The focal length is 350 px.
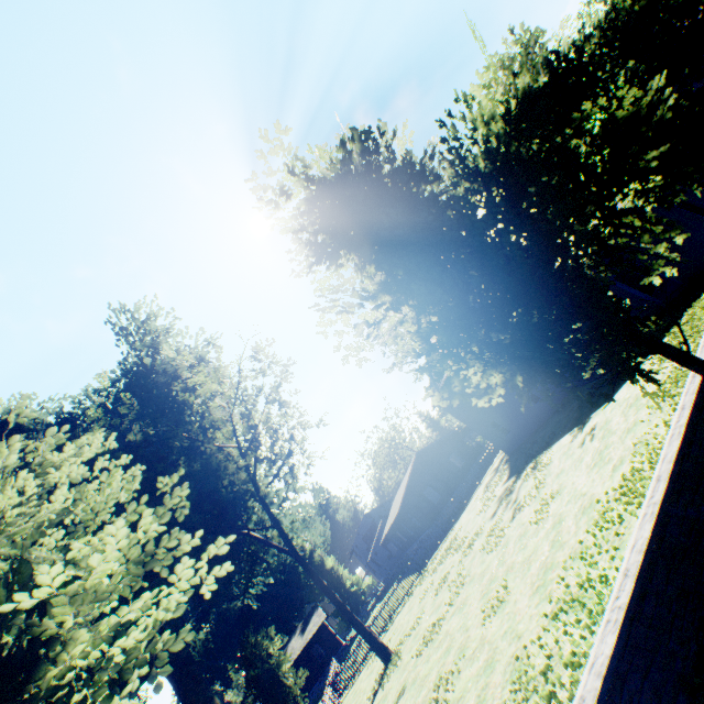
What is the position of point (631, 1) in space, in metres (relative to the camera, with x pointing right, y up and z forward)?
(5.05, 6.32, 6.35)

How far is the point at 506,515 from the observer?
15.9 meters

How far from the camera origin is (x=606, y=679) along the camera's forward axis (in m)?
3.69

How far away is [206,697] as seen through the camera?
84.3ft

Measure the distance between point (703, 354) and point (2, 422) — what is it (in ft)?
132

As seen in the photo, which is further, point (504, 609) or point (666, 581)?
point (504, 609)

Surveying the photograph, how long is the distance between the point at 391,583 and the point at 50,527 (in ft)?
194

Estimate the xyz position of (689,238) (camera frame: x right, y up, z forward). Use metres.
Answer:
(12.07, 4.08, 12.60)

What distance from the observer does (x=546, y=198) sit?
3.49m

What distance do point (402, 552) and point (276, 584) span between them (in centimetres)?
2087

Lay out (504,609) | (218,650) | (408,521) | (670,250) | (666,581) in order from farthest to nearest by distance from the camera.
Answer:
(218,650)
(408,521)
(670,250)
(504,609)
(666,581)

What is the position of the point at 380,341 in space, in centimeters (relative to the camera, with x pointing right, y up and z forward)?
(44, 16, 547)

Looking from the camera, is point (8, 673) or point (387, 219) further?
point (387, 219)

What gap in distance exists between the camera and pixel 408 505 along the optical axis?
121 feet

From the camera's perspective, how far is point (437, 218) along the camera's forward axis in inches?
166

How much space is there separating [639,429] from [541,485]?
5.81 metres

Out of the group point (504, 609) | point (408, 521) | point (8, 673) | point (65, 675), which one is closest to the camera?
point (8, 673)

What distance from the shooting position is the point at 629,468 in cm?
816

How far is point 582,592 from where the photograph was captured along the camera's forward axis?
664 cm

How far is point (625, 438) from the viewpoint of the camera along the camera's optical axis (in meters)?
9.48

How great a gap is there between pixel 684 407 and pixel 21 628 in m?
8.52

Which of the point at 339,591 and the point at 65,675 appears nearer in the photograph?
the point at 65,675

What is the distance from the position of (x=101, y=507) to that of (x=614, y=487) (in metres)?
9.91
